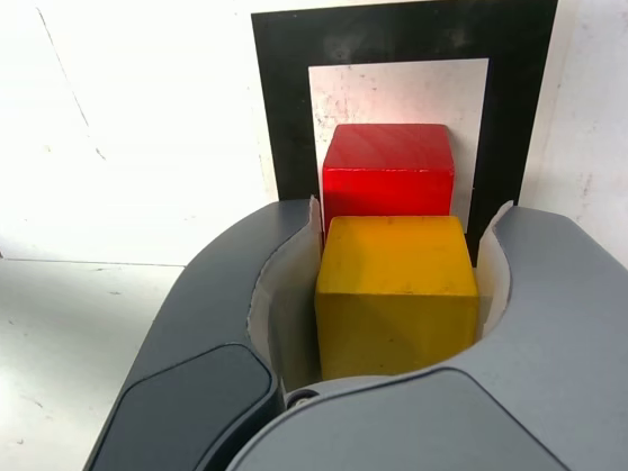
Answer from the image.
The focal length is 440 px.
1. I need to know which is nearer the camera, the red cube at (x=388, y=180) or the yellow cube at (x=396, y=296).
the yellow cube
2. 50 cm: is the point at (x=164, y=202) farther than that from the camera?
no
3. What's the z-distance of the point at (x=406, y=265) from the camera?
about 11.5 cm
